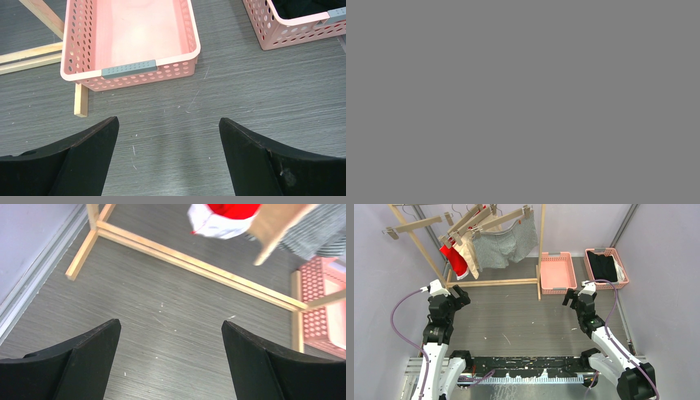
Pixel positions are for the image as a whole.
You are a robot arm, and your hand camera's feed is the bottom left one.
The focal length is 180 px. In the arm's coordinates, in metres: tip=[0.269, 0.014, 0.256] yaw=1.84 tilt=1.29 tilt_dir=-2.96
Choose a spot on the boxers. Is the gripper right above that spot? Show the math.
Boxers: pixel (322, 234)
Going straight down, the gripper lands at: (136, 356)
Error right in the picture: about 0.228 m
Error up in the picture: about 0.151 m
Picture right, in the arm's axes = (cos(yaw), sin(yaw)) = (cos(1.84), sin(1.84)) = (-0.266, 0.964)
Picture up, in the arm's axes = (-sin(yaw), cos(yaw)) = (-0.964, -0.266)
Move = error right * picture right + error up * picture up = 0.228 * (-0.266, 0.964) + 0.151 * (-0.964, -0.266) = (-0.206, 0.180) m
Target = tip + move = (0.269, 0.014) + (-0.206, 0.180) = (0.063, 0.194) m
Distance to move = sqrt((-0.206)^2 + 0.180^2) = 0.274 m
Lined up (within 0.02 m)? 0.274 >= 0.02, so no
